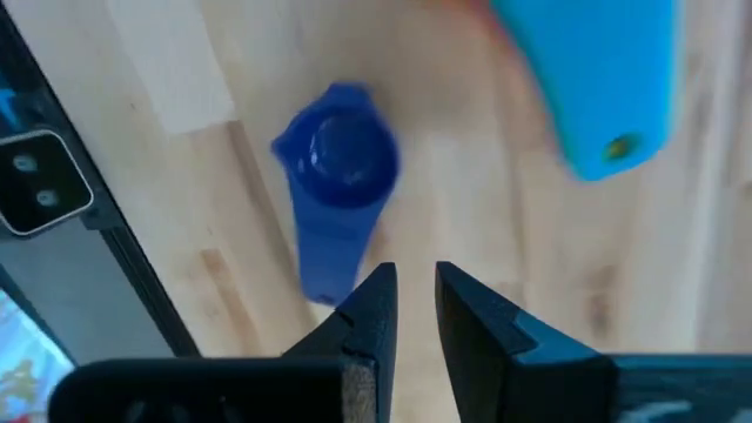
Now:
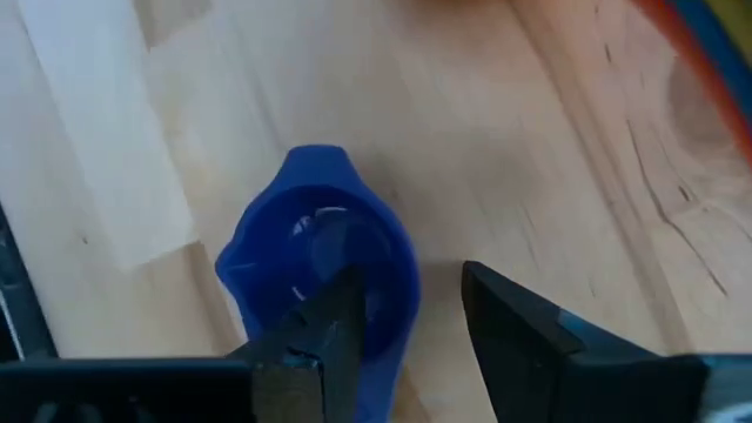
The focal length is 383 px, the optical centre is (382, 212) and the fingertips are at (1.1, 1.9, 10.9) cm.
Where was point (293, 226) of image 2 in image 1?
[321, 123]
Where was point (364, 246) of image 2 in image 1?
[364, 141]
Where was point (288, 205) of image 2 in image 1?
[323, 114]
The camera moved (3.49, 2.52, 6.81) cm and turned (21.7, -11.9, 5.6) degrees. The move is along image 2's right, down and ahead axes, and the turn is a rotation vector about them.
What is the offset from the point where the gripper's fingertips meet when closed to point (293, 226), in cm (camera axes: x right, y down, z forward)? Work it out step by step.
Same point in image 1: (321, 123)
Lens distortion: small
Without the rotation = (321, 123) rotated by (-21.7, 11.9, -5.6) degrees = (401, 273)
Parallax in x = 401 - 293 = 108 px
Pixels from centre = 401 - 382 = 19 px
Depth = (focal length * move right - pixels from centre * move ahead) / parallax = (383 * 3.49 - 19 * 6.81) / 108 = (1336.67 - 129.39) / 108 = 1207.28 / 108 = 11.2 cm
Right of the camera = (x - centre x) * depth / focal length = (293 - 382) * 11.2 / 383 = -2.6 cm
Down from the camera = (y - centre y) * depth / focal length = (226 - 212) * 11.2 / 383 = 0.4 cm
From the fingertips = (right, down, depth) - fingertips = (-2.6, 0.4, 11.2) - (1.1, 1.9, 10.9) = (-3.7, -1.5, 0.3) cm
Is that point where the fingertips would close? maybe
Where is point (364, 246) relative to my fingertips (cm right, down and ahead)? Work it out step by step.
Same point in image 1: (364, 141)
Lens distortion: small
Without the rotation = (364, 141) rotated by (-21.7, 11.9, -5.6) degrees = (445, 286)
Parallax in x = 445 - 364 = 81 px
Pixels from centre = 445 - 382 = 63 px
Depth = (focal length * move right - pixels from centre * move ahead) / parallax = (383 * 3.49 - 63 * 6.81) / 81 = (1336.67 - 429.03) / 81 = 907.64 / 81 = 11.2 cm
Right of the camera = (x - centre x) * depth / focal length = (364 - 382) * 11.2 / 383 = -0.5 cm
Down from the camera = (y - centre y) * depth / focal length = (246 - 212) * 11.2 / 383 = 1.0 cm
From the fingertips = (right, down, depth) - fingertips = (-0.5, 1.0, 11.2) - (1.1, 1.9, 10.9) = (-1.6, -0.9, 0.3) cm
Is that point where the fingertips would close? maybe
